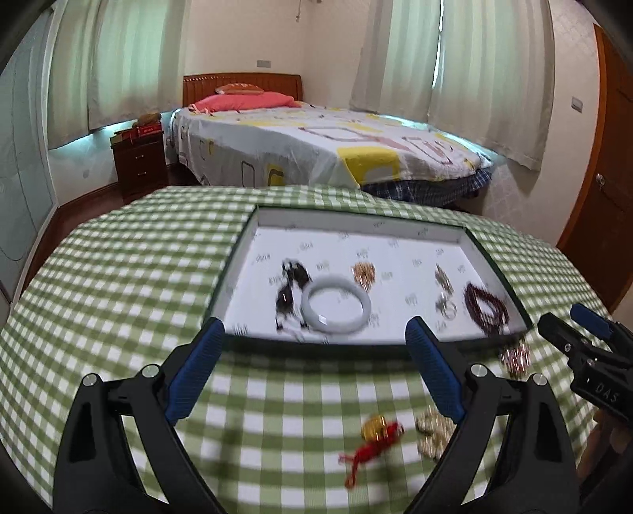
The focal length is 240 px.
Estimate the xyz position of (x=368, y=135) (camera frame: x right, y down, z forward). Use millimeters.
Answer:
(189, -430, 783)

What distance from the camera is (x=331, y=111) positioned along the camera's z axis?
5.438 feet

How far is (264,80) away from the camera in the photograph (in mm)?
2078

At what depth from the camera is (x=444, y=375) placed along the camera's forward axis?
0.068 meters

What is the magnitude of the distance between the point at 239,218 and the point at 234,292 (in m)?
0.160

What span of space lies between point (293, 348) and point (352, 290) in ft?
0.332

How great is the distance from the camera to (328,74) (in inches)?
80.53

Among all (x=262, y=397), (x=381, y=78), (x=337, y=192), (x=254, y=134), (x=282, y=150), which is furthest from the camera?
(x=381, y=78)

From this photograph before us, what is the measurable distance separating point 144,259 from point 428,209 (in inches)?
21.77

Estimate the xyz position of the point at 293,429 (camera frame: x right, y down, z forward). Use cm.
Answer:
(-1.6, 12.5, 14.1)

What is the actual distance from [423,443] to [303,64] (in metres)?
3.182

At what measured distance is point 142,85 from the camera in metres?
1.296

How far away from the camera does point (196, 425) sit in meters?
0.130

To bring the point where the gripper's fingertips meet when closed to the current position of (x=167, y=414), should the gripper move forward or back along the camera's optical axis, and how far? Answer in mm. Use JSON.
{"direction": "back", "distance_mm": 80}

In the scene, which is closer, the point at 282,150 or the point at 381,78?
the point at 282,150

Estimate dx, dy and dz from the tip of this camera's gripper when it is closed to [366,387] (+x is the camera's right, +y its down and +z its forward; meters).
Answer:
(0.041, 0.072, 0.042)

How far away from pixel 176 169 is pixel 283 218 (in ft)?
7.117

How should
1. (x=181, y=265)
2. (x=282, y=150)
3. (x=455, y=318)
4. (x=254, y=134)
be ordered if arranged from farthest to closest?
(x=254, y=134)
(x=282, y=150)
(x=181, y=265)
(x=455, y=318)

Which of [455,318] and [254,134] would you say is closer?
[455,318]

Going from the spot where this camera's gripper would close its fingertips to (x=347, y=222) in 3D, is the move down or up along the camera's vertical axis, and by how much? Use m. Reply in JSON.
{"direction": "up", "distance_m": 0.082}

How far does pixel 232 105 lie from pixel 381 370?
2.040m

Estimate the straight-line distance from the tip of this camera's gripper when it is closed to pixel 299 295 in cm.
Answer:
11.7

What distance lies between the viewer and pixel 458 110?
124.4 centimetres

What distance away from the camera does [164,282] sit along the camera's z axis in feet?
0.786

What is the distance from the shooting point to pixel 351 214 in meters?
0.337

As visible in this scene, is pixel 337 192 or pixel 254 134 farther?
pixel 254 134

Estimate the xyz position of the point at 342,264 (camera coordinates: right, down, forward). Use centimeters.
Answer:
(3.3, 1.1, 29.2)
